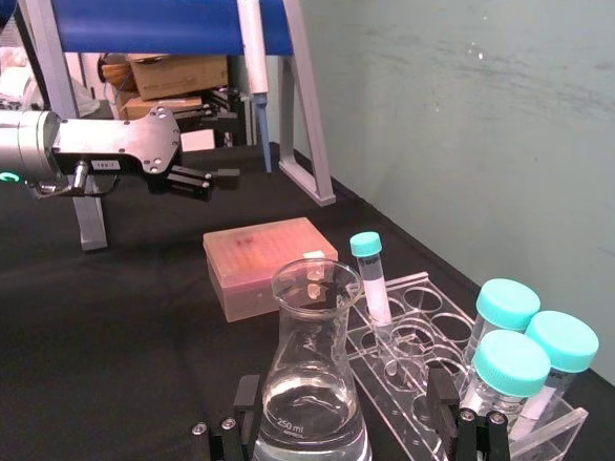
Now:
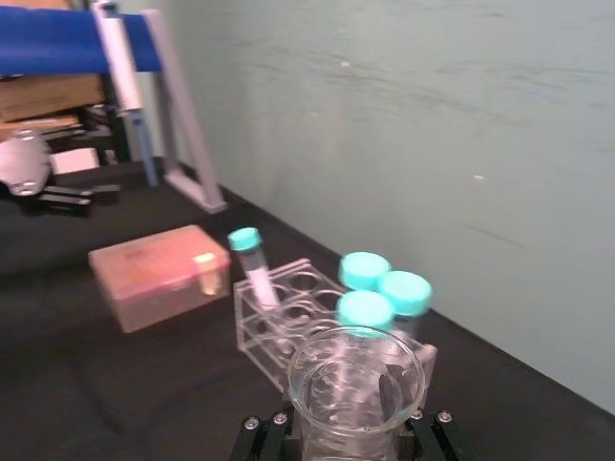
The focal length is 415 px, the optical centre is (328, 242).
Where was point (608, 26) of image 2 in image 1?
out of view
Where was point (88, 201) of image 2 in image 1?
[209, 184]
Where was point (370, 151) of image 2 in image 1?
[497, 155]
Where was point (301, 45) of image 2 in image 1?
[433, 34]
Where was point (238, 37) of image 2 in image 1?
[365, 25]
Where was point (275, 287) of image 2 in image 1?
[390, 300]
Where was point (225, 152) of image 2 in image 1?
[335, 143]
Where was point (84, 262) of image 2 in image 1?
[198, 243]
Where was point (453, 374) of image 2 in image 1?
[594, 440]
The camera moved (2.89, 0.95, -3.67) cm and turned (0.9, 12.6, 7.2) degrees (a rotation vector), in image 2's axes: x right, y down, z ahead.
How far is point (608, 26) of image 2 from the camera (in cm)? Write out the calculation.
Match in image 1: out of view, so can't triangulate
Depth by eye ≈ 46.9 cm
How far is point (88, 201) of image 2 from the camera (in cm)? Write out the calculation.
Match in image 1: (209, 184)
Lens distortion: small
Corrected for the turn = (209, 184) rotated by (-0.9, -12.6, -7.2) degrees = (95, 208)
Shift in x = 95 - 88 = 7 px, too small to triangulate
Depth by eye ≈ 34.9 cm
